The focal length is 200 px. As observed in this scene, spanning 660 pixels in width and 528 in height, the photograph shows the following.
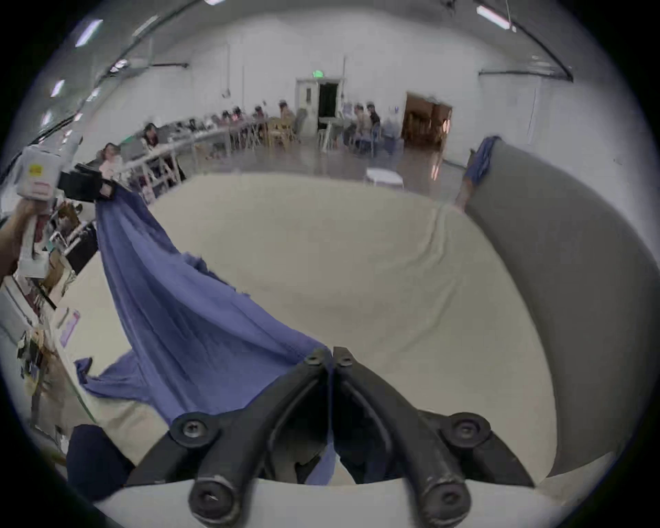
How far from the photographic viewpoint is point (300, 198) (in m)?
0.910

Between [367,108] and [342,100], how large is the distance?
5.725ft

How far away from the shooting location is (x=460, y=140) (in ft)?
15.940

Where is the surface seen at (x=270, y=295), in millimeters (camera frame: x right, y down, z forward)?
(-153, 79, 483)

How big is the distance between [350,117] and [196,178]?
581.2 centimetres

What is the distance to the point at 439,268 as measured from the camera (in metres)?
0.601

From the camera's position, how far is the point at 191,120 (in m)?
5.128

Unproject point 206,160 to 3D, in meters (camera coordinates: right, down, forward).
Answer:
(-2.950, -2.496, 3.643)

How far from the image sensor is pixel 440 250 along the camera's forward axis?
0.681m

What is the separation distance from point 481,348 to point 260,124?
18.986ft

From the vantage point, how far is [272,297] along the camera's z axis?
18.83 inches

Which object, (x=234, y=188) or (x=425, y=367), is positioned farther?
(x=234, y=188)

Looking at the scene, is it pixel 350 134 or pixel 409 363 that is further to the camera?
pixel 350 134

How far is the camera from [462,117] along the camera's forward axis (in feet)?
14.028

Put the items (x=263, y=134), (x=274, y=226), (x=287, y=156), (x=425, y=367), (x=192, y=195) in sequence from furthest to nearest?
(x=263, y=134) > (x=287, y=156) > (x=192, y=195) > (x=274, y=226) > (x=425, y=367)

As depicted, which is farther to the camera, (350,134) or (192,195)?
(350,134)

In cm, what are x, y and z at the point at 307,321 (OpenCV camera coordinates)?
(-5.1, 13.3, 43.7)

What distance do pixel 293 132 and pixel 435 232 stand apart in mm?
5156

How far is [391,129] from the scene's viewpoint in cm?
479.6

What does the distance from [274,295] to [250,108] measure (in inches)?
302.47

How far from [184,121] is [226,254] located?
8859 millimetres

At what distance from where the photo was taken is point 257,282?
510 millimetres

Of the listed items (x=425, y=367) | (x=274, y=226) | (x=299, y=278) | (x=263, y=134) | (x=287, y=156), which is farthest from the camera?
(x=263, y=134)
